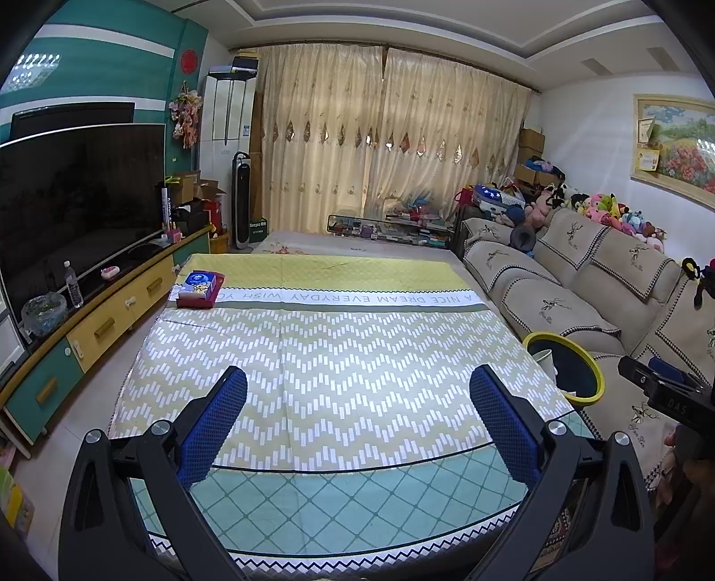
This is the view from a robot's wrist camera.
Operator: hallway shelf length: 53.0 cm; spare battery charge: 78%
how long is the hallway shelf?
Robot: The hallway shelf is 53.0 cm long.
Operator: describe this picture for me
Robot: A wide-angle view of a living room with a large patterned cloth in the middle, a TV on a cabinet at left, a sofa with plush toys at right, and two gripper fingers in front.
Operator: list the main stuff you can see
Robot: TV, cabinet, patterned cloth, sofa, plush toys, curtains, bottle, framed painting
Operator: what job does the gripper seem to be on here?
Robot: unclear, maybe tidying the covered table
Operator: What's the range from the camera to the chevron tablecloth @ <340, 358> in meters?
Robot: 0.36
